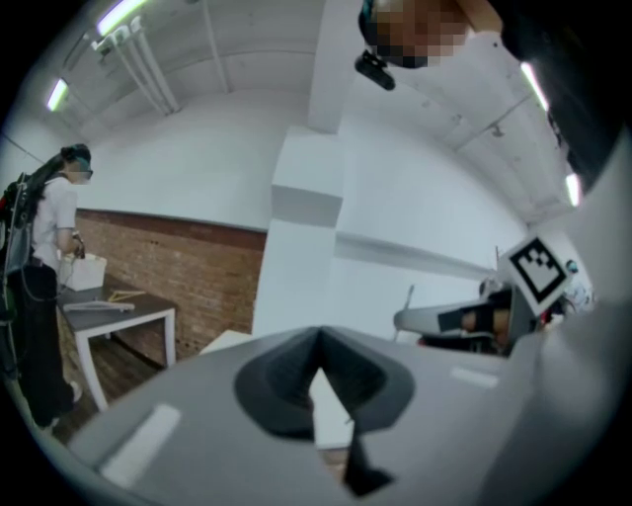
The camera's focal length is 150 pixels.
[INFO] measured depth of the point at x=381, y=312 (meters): 1.06
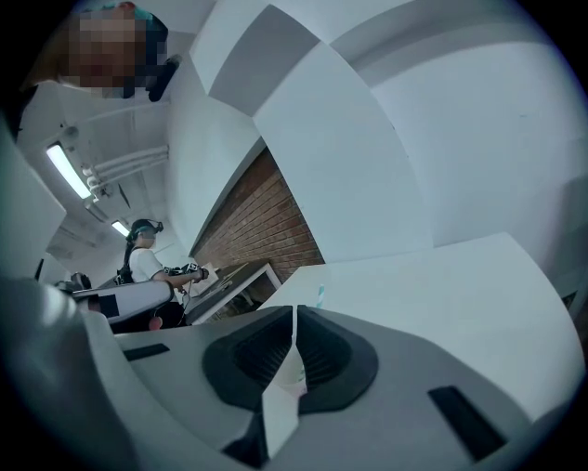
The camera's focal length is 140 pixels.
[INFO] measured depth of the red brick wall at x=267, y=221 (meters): 1.02
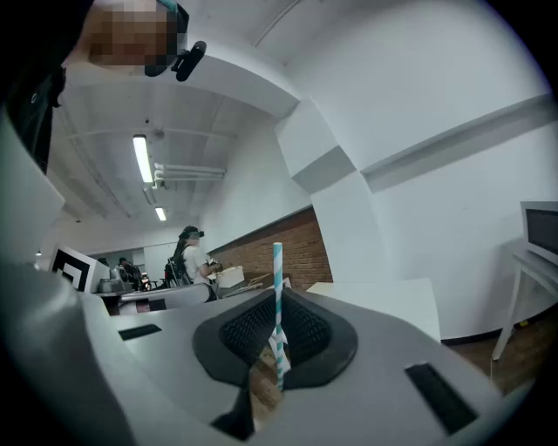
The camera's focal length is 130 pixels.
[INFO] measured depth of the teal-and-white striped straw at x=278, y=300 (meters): 0.10
